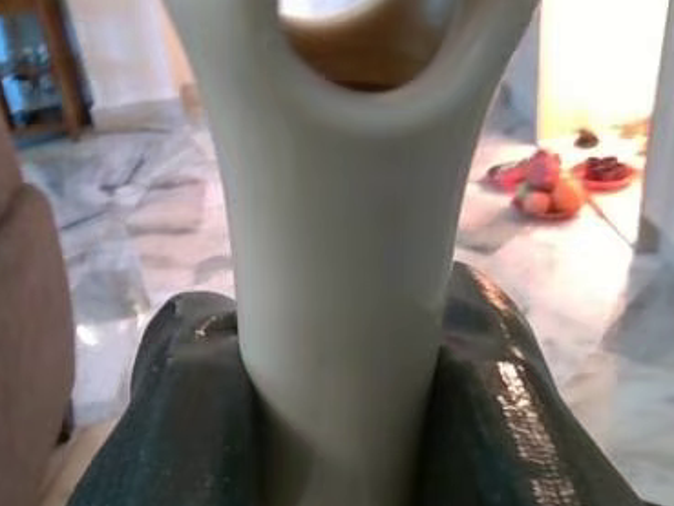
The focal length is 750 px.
Query: Estimate how far from the lens pixel 623,379 is. Give it in inches.
Result: 51.3 inches or so.
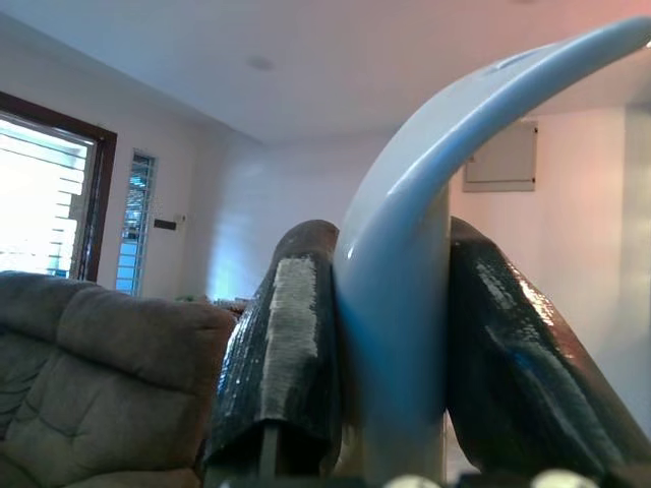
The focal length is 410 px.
Query: Estimate how far from the lens pixel 382,470 is. Give it in inches.
Result: 2.9 inches or so.
